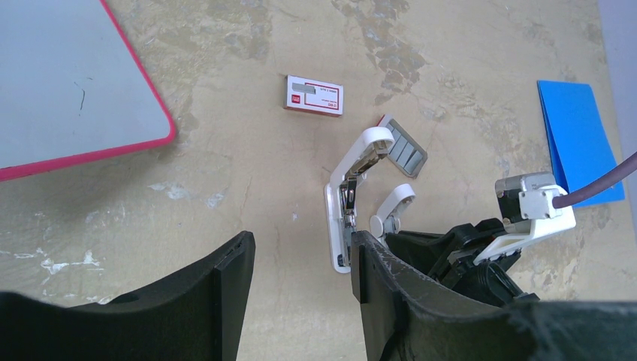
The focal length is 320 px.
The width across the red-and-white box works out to 3.8 cm.
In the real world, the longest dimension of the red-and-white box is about 6.7 cm.
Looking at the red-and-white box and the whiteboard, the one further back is the red-and-white box.
